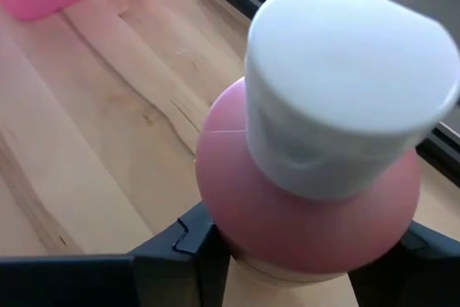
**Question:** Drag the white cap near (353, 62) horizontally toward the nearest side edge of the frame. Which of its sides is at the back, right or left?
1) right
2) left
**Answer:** 2) left

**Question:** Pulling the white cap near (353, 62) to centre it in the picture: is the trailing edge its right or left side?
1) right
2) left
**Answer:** 1) right

